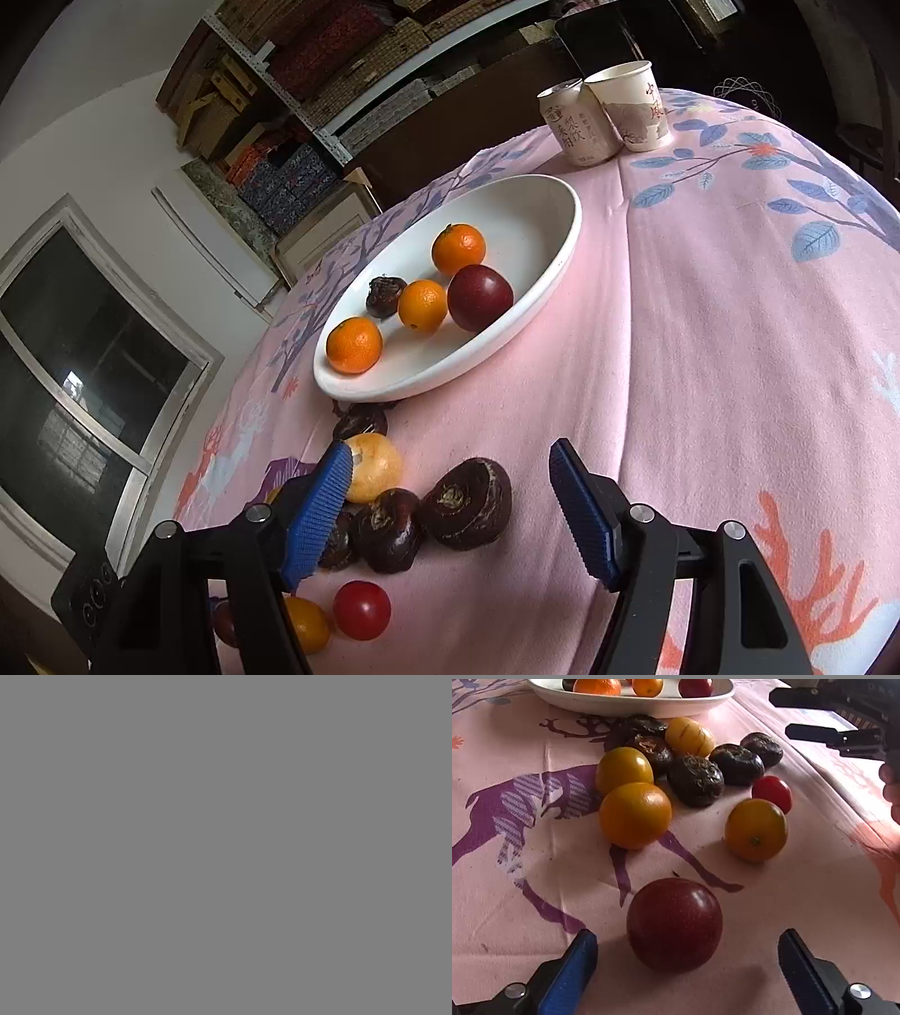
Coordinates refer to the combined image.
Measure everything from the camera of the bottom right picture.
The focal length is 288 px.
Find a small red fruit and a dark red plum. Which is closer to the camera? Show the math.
Small red fruit: pixel (772, 792), depth ≈ 19.2 cm
Dark red plum: pixel (674, 924), depth ≈ 9.6 cm
Compare the depths: 9.6 < 19.2
Closer to the camera: dark red plum
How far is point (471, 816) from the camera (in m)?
0.151
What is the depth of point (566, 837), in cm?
15.8
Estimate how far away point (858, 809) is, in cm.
24.1
